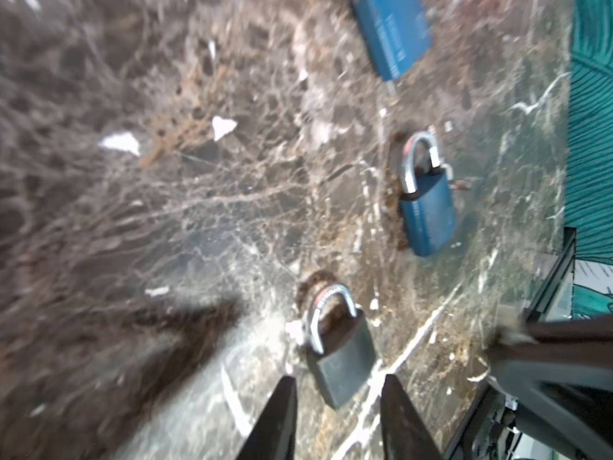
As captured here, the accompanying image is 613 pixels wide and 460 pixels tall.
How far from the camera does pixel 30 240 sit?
3.10 inches

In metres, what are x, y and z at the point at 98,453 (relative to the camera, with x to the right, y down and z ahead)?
(-0.057, 0.058, 0.095)

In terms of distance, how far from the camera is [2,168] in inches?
2.92

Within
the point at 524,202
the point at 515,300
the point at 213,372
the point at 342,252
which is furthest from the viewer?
the point at 515,300

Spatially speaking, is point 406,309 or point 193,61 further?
point 406,309

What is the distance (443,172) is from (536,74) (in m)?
0.22

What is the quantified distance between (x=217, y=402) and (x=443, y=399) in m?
0.19

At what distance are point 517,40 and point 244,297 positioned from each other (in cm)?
29.5

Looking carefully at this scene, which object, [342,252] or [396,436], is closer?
[396,436]

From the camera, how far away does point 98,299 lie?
0.292 feet

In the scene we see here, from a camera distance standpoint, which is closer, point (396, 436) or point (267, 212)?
point (396, 436)

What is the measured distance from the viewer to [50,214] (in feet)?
0.26

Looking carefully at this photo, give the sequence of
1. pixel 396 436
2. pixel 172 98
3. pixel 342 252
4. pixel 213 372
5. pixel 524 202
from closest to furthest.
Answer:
pixel 396 436 < pixel 172 98 < pixel 213 372 < pixel 342 252 < pixel 524 202

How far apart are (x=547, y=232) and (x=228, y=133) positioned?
0.43 meters

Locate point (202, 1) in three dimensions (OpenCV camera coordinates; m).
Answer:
(-0.031, -0.064, 0.092)

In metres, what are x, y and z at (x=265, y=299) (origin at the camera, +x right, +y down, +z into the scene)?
(-0.015, 0.024, 0.121)

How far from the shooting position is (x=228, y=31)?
9.8 centimetres

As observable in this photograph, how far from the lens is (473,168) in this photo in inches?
8.58

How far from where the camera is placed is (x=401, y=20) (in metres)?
0.13

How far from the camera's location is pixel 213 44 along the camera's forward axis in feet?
0.32

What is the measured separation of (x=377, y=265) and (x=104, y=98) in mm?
128

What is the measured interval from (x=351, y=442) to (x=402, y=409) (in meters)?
0.11

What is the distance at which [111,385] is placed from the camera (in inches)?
3.70
